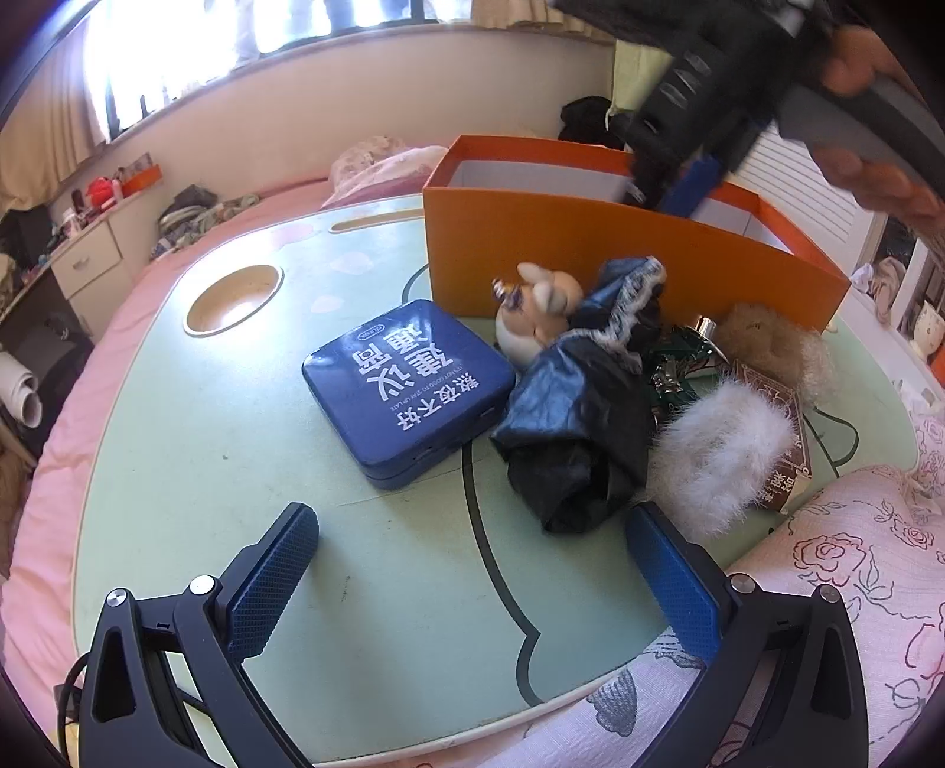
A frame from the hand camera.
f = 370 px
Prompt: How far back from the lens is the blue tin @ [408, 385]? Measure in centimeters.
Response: 11.2cm

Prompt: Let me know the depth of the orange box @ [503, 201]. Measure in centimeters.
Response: 12.0cm

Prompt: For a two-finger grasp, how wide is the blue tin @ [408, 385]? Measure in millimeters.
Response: 55mm

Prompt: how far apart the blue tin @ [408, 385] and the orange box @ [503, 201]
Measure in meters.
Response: 0.076m

